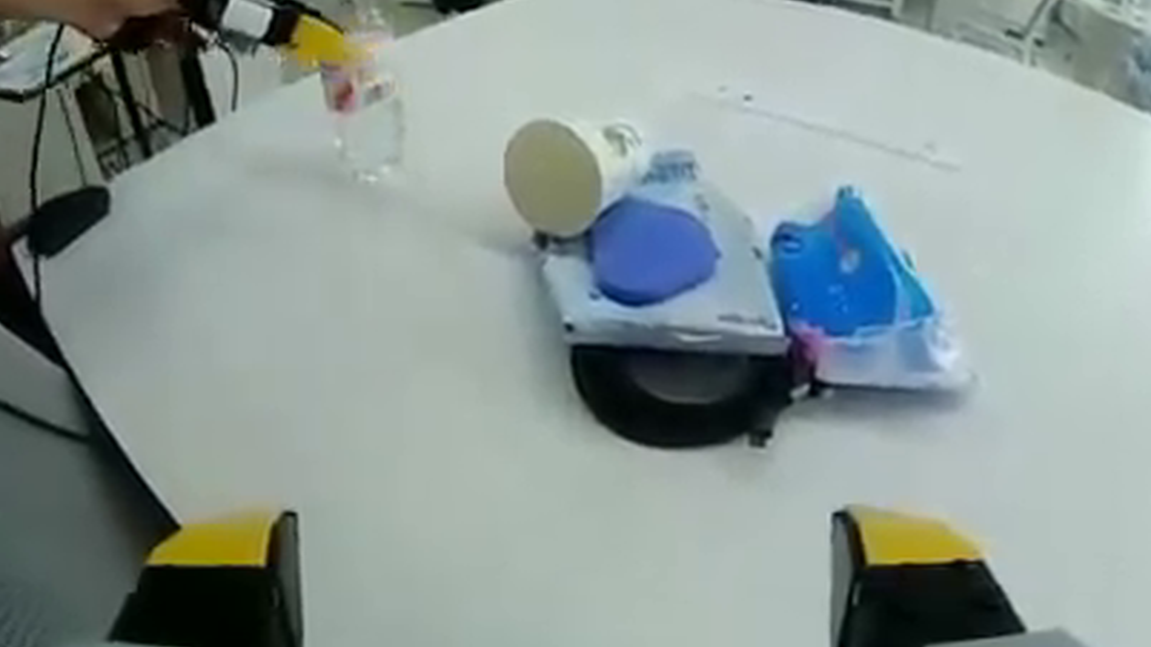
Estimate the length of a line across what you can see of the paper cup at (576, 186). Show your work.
Actual size ≈ 6.8 cm
Opposite edges: (576, 121), (576, 236)
Size in pixels = 236 − 121 = 115 px
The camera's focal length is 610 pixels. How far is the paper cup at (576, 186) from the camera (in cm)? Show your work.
Distance from the camera = focal length × actual size ÷ size in pixels = 610 × 6.8 ÷ 115 = 36.1 cm
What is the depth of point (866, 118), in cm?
55.9
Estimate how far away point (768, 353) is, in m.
0.276
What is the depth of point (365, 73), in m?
0.417
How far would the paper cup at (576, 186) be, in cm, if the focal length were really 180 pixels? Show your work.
Distance from the camera = focal length × actual size ÷ size in pixels = 180 × 6.8 ÷ 115 = 10.6 cm
